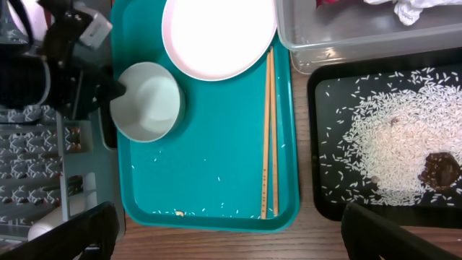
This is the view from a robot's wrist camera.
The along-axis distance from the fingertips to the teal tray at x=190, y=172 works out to 9.6in.
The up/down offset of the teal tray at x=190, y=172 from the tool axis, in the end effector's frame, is 6.0in down.
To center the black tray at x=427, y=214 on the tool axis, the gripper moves 9.2in to the right and 5.2in down.
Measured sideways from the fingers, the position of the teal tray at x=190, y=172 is 2.5in to the left.
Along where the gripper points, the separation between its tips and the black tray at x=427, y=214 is 5.4in.
